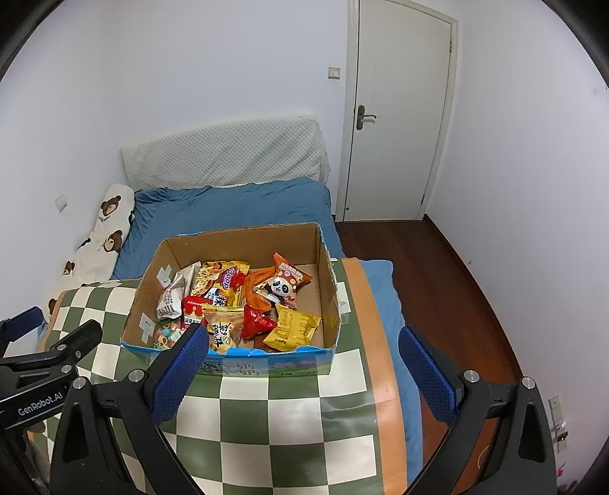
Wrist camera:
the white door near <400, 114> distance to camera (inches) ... 52.5
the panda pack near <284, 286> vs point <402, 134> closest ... panda pack near <284, 286>
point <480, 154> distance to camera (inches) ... 44.5
